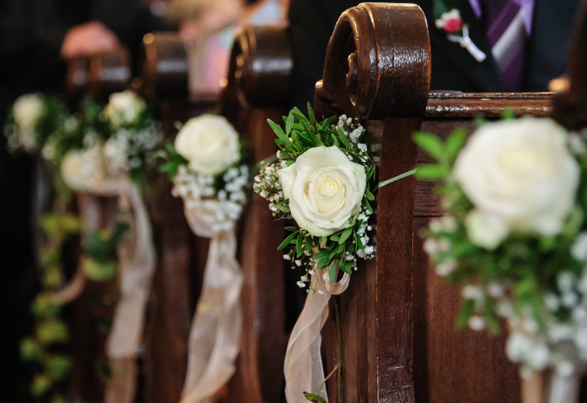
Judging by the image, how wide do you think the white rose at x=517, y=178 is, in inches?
About 3.2 in.
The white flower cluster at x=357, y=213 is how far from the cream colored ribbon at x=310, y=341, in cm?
About 15.7 cm.
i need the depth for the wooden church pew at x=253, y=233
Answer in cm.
About 114.7 cm.
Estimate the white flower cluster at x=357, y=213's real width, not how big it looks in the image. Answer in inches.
About 4.1 in.
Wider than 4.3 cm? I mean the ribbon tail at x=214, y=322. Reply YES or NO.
YES.
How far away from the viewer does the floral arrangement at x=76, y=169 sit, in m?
About 1.599 m.
